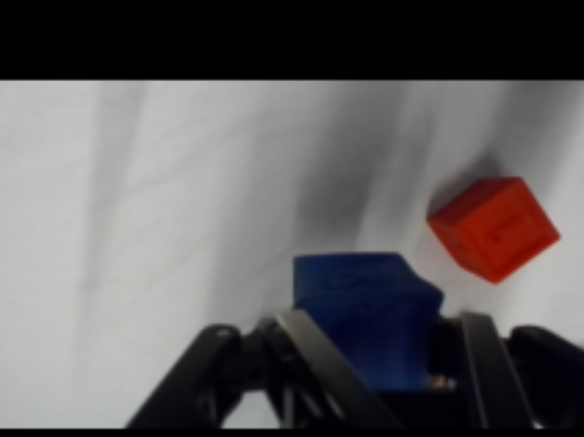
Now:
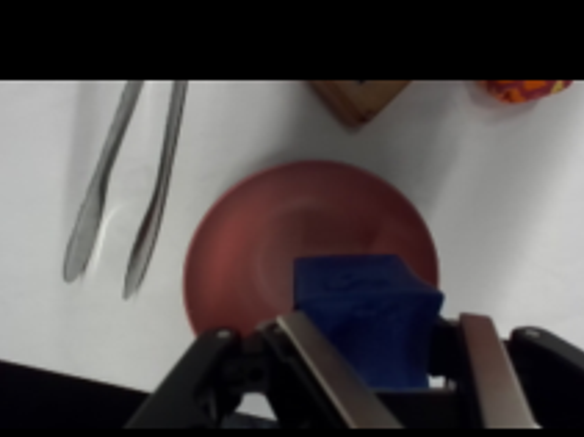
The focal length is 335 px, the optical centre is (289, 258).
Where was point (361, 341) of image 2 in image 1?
moved
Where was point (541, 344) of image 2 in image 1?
on the gripper
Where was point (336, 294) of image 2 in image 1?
moved
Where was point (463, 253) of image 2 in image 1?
out of view
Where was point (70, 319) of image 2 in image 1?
out of view
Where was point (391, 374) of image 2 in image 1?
moved
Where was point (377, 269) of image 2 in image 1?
on the gripper
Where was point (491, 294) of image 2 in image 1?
out of view
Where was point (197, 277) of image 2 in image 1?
out of view
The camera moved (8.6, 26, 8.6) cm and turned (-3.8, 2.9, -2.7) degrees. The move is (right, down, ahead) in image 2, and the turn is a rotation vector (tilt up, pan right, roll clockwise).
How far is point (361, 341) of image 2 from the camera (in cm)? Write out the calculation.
Same point in image 1: it moved, so can't triangulate
Depth ≈ 12.8 cm
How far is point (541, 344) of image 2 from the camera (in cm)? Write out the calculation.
Same point in image 1: it moves with the camera, so can't triangulate
Depth ≈ 10.2 cm
